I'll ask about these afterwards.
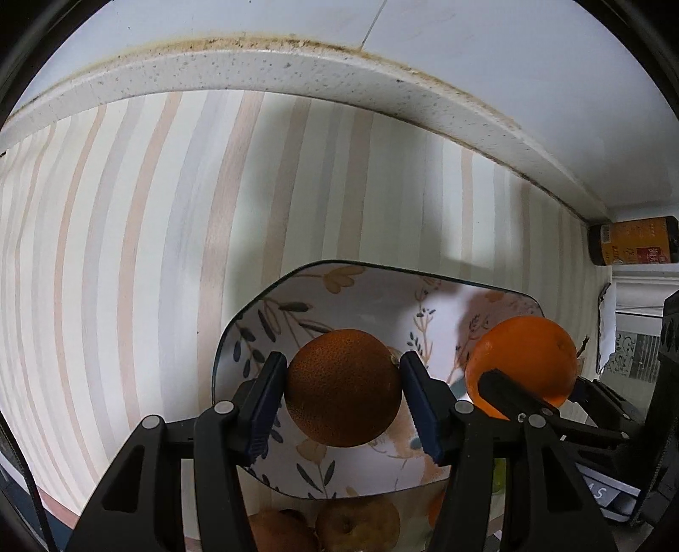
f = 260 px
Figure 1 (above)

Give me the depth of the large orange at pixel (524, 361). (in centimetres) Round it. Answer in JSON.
{"answer_cm": 13}
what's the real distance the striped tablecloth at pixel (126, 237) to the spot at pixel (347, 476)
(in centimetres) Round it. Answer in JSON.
{"answer_cm": 22}
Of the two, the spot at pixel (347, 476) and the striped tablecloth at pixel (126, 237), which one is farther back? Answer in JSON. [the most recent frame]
{"answer": "spot at pixel (347, 476)"}
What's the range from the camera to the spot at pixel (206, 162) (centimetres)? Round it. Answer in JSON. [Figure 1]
{"answer_cm": 14}
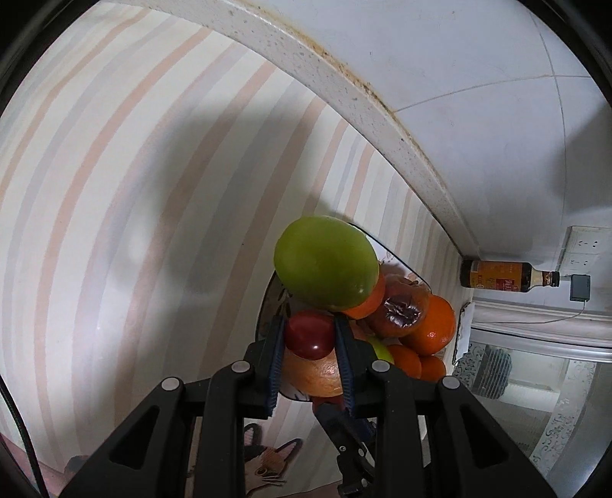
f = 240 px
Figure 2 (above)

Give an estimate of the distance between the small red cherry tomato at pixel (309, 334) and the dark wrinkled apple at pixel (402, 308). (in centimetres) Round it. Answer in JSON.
{"answer_cm": 12}
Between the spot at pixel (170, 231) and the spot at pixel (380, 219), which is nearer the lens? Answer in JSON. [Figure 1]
{"answer": "spot at pixel (170, 231)"}
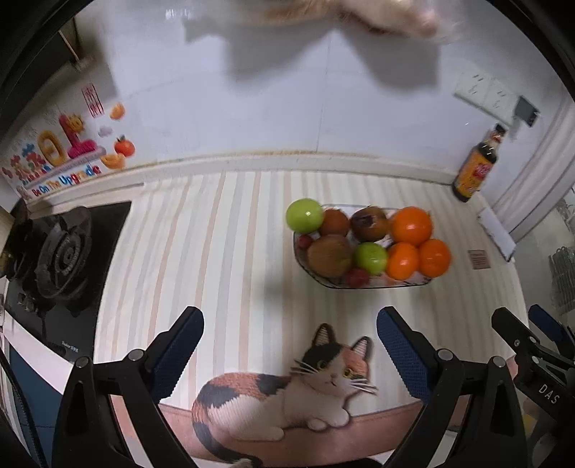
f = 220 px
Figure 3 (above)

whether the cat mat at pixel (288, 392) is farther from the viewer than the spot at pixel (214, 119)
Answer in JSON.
{"answer": false}
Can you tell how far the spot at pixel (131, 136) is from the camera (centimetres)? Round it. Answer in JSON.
{"answer_cm": 35}
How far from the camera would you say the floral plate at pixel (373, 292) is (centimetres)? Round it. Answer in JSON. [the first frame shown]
{"answer_cm": 15}
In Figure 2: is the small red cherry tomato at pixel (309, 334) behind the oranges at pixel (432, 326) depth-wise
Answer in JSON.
{"answer": false}
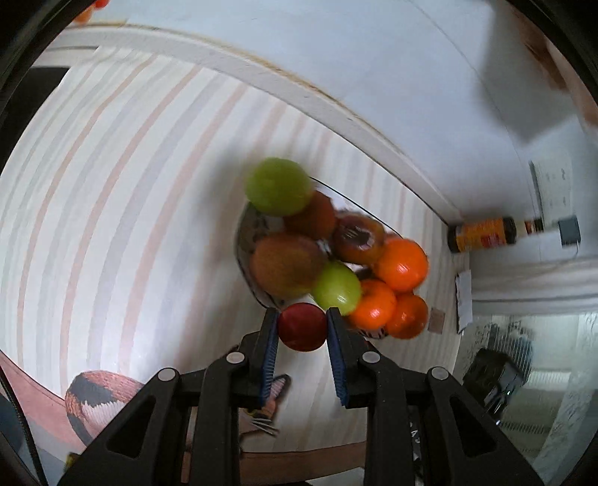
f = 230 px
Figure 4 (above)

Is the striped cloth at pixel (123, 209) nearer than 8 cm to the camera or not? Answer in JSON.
{"answer": false}
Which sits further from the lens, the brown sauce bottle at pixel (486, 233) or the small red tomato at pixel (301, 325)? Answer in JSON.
{"answer": "brown sauce bottle"}
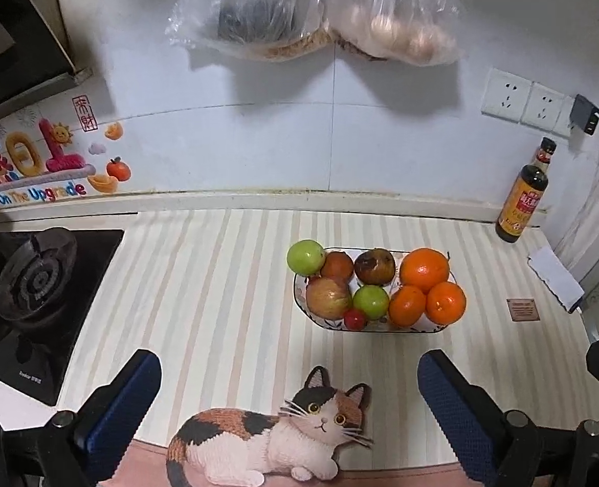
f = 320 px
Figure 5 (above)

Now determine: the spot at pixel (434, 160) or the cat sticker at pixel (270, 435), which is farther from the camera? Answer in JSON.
{"answer": "spot at pixel (434, 160)"}
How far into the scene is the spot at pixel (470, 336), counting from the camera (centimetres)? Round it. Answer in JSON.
{"answer_cm": 44}
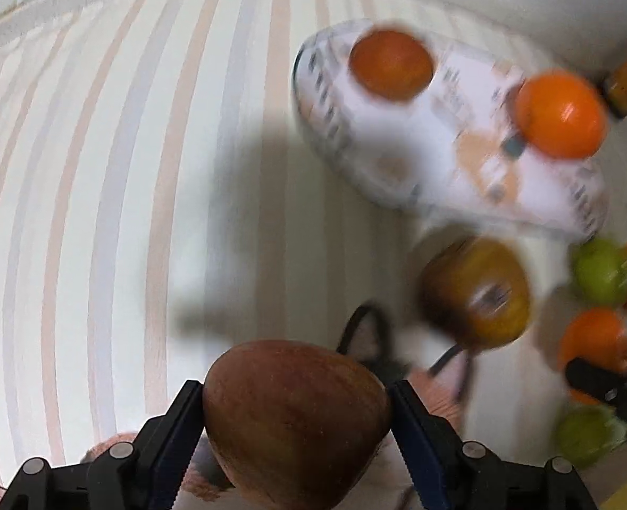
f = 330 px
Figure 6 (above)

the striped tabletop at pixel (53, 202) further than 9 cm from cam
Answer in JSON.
{"answer": true}
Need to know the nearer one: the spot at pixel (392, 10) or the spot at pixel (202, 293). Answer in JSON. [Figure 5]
{"answer": "spot at pixel (392, 10)"}
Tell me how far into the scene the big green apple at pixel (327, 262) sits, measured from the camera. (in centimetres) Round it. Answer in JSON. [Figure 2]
{"answer_cm": 12}
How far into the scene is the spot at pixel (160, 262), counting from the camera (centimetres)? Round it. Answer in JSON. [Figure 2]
{"answer_cm": 13}
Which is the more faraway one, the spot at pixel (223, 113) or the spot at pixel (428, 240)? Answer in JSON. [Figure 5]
{"answer": "spot at pixel (428, 240)"}
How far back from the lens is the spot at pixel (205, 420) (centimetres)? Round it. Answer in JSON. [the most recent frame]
{"answer_cm": 9}
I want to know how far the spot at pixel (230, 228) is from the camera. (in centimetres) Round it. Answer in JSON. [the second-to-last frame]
{"answer_cm": 61}
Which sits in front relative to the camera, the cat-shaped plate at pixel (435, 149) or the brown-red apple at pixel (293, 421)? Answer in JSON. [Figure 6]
{"answer": "brown-red apple"}
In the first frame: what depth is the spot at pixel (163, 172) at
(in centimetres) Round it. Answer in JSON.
{"answer_cm": 13}
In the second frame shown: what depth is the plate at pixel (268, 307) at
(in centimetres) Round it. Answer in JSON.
{"answer_cm": 15}
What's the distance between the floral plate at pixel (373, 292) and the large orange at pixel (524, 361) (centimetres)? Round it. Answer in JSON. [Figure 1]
{"answer_cm": 10}
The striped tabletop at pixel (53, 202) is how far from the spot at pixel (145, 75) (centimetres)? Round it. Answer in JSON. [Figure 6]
{"answer_cm": 12}
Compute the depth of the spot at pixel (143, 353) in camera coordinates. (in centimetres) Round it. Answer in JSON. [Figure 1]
{"answer_cm": 13}
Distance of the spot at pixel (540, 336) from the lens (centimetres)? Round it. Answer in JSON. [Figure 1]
{"answer_cm": 13}
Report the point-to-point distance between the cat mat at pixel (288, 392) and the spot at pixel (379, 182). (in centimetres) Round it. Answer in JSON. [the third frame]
{"answer_cm": 46}
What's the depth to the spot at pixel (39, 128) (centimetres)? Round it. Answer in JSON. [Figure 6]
{"answer_cm": 18}
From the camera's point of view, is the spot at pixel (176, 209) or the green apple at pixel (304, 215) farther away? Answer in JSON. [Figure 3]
{"answer": "spot at pixel (176, 209)"}
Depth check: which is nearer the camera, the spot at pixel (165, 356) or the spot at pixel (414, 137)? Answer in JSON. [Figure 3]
{"answer": "spot at pixel (165, 356)"}
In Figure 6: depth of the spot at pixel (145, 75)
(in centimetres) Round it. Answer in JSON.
{"answer_cm": 20}
